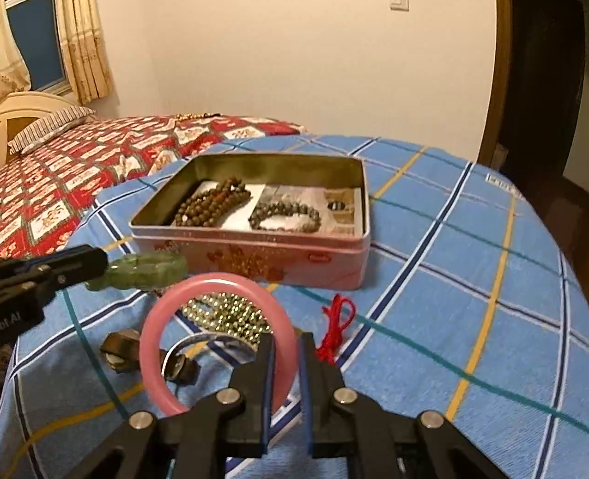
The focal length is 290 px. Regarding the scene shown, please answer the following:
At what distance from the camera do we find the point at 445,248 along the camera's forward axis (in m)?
0.23

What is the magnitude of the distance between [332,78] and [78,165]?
1.19 m

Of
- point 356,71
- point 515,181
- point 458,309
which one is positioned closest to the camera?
point 458,309

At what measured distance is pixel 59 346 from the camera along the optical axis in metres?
0.15

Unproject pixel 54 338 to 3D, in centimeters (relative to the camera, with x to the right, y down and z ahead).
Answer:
(-19.2, 7.3, 15.5)

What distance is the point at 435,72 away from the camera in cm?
97.2

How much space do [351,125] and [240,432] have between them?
1.48 m

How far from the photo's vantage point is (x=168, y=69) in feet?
5.87

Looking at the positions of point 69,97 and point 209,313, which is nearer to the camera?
point 209,313

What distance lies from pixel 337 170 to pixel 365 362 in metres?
0.21

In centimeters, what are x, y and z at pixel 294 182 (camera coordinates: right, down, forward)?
(0.0, -6.6, 32.7)

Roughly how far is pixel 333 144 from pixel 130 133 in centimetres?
59.7

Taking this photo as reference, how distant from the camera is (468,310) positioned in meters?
0.18

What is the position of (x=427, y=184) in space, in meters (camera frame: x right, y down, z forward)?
(0.167, -0.073, 0.325)

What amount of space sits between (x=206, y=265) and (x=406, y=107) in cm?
127.6

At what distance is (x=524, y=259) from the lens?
0.21 metres

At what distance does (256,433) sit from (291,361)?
0.05 metres

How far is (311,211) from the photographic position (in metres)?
0.28

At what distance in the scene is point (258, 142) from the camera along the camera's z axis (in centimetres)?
42.7

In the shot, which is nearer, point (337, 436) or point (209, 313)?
point (337, 436)

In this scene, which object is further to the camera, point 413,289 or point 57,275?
point 413,289

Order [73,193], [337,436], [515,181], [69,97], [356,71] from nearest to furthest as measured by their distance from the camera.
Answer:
[337,436], [73,193], [356,71], [69,97], [515,181]

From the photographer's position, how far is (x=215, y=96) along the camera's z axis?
1.72 metres
